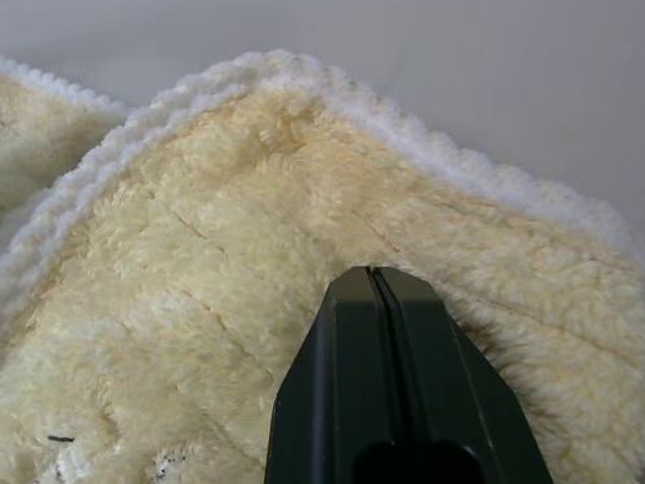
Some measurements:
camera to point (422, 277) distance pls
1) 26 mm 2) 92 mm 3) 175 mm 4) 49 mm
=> 2
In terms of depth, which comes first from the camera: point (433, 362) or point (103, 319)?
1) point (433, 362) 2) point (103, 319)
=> 1
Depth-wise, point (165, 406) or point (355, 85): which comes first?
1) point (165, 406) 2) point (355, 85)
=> 1
